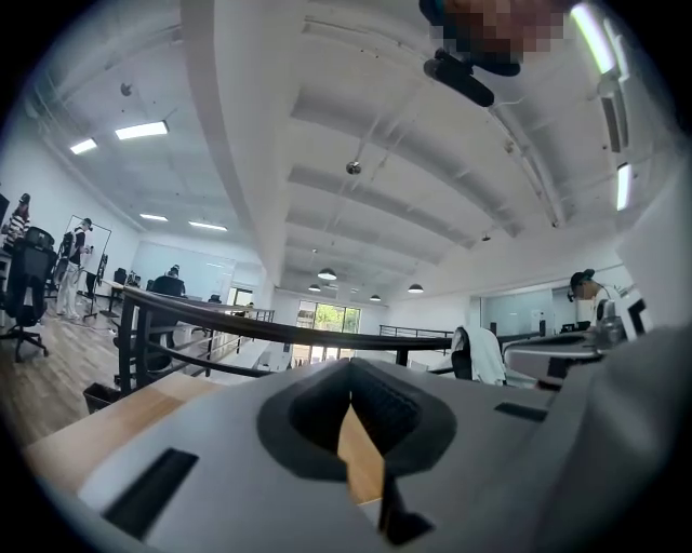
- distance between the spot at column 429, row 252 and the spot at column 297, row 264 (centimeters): 479
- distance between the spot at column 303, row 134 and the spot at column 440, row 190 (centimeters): 280
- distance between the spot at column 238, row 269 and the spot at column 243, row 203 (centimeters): 355
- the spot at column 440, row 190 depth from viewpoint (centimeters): 286
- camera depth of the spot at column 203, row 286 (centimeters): 384
